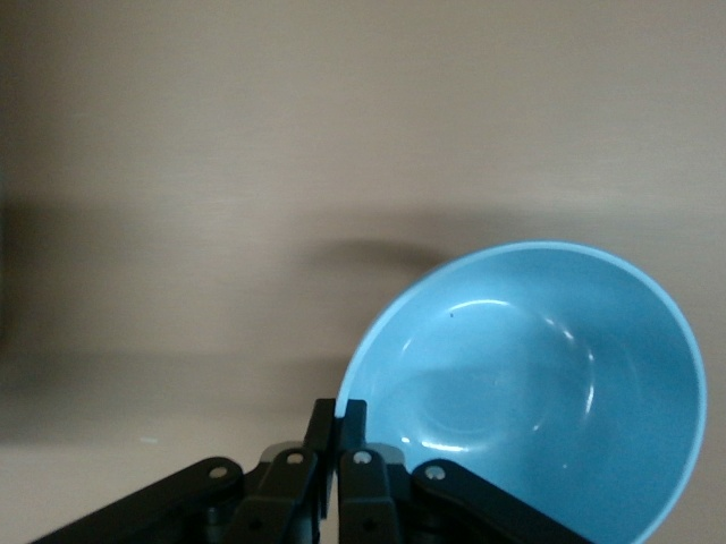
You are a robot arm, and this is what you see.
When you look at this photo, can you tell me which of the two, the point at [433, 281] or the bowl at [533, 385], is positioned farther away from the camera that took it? The bowl at [533, 385]
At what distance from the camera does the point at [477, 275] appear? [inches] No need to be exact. 7 in
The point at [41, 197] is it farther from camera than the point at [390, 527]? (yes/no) Yes
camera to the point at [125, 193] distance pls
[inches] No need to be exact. 8 in
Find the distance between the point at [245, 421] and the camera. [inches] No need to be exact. 9 in
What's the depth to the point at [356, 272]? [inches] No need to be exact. 9 in
